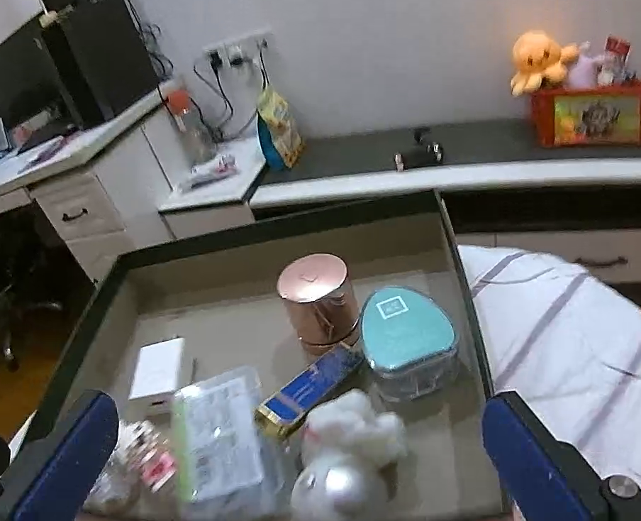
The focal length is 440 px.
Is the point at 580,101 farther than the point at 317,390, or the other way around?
the point at 580,101

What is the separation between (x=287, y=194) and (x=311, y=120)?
0.355m

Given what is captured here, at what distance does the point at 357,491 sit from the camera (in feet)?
0.560

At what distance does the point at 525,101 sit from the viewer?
3.727 ft

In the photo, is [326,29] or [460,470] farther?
[326,29]

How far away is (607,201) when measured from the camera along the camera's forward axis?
919 millimetres

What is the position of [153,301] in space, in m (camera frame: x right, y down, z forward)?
(-0.152, 0.037, 0.379)

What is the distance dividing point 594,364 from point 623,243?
3.045ft

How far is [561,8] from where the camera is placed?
3.041ft

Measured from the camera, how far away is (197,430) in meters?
0.224

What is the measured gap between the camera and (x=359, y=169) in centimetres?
114.3

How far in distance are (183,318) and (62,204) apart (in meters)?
0.987

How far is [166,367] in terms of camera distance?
28.4cm

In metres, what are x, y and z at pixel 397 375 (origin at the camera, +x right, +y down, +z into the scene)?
(0.041, 0.060, 0.221)

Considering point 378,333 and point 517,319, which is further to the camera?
point 517,319

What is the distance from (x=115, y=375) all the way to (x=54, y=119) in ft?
5.212

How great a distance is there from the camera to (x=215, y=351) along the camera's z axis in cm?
31.6

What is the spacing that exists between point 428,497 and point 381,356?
8.0 cm

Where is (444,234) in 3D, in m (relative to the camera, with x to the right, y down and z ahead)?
(0.086, -0.018, 0.294)

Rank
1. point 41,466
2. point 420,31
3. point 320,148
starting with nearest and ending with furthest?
point 41,466
point 420,31
point 320,148

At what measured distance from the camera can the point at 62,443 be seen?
2.95 inches

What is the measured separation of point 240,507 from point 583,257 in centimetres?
107.6

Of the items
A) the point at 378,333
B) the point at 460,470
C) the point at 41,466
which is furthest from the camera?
the point at 378,333
